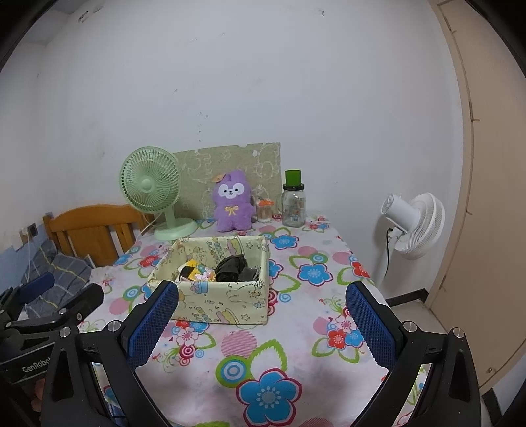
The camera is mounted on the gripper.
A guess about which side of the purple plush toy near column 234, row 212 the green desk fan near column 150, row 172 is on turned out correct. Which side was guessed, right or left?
left
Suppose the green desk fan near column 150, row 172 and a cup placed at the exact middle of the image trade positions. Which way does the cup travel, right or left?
left
